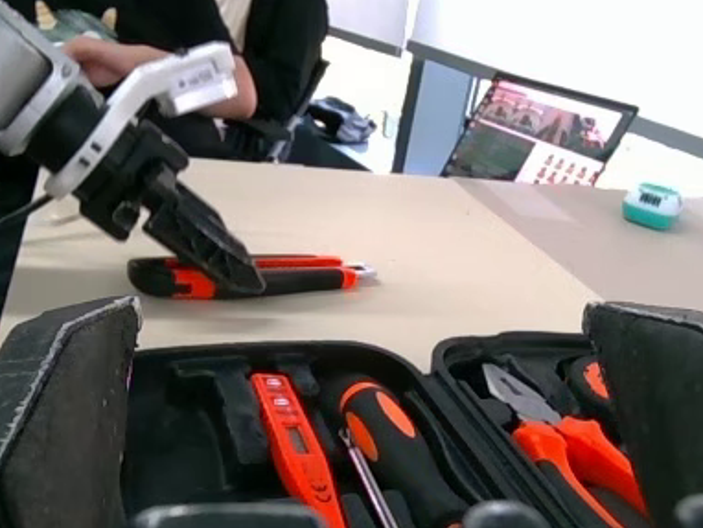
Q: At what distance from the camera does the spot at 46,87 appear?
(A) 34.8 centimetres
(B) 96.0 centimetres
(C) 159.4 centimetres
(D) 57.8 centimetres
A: (A) 34.8 centimetres
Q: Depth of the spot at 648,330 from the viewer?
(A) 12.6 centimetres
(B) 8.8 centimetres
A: (B) 8.8 centimetres
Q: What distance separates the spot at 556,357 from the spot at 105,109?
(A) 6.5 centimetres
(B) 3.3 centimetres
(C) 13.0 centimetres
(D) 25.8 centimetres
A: (D) 25.8 centimetres
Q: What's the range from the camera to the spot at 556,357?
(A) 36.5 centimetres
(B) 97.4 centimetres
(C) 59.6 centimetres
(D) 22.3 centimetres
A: (A) 36.5 centimetres
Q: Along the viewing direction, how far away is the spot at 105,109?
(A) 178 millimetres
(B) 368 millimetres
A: (B) 368 millimetres
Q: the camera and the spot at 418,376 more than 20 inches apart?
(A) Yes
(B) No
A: (B) No
